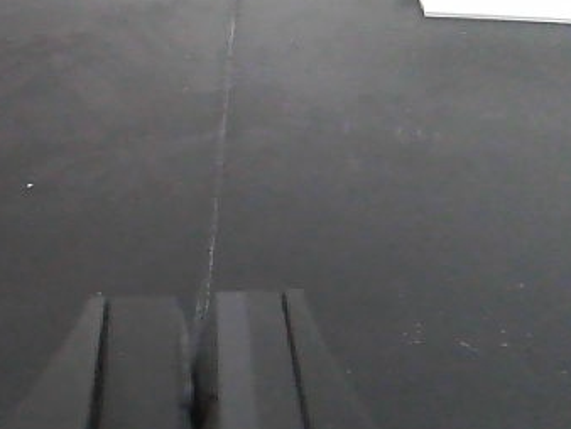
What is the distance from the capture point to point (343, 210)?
40.6cm

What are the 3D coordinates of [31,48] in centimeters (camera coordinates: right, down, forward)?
(-16.3, -10.7, 51.7)

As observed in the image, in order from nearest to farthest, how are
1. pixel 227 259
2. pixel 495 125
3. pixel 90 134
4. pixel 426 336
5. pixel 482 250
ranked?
pixel 426 336 < pixel 227 259 < pixel 482 250 < pixel 90 134 < pixel 495 125

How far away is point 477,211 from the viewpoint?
41.6 centimetres

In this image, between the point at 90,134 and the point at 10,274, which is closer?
the point at 10,274

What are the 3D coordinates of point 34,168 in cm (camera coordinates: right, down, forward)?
(-12.6, -2.3, 41.0)

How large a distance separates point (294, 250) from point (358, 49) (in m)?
0.218

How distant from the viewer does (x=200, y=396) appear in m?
0.095

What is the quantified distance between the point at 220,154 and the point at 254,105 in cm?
5.7

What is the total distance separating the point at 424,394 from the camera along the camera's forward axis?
32.1 cm

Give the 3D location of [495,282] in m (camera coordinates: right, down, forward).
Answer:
(0.089, 0.029, 0.376)

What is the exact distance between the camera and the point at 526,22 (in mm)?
607

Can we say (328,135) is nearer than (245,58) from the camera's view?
Yes

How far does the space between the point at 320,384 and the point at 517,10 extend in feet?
1.828

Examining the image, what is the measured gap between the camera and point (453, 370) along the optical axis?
1.089 feet

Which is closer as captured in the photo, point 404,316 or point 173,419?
point 173,419

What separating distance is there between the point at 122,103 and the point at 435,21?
248mm

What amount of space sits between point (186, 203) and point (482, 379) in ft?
0.500

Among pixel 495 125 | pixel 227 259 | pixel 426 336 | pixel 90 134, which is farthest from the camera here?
pixel 495 125

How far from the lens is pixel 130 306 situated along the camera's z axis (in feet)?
0.356

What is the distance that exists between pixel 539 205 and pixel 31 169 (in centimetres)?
25.2

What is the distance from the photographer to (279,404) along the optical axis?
0.299ft

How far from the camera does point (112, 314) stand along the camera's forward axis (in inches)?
4.20
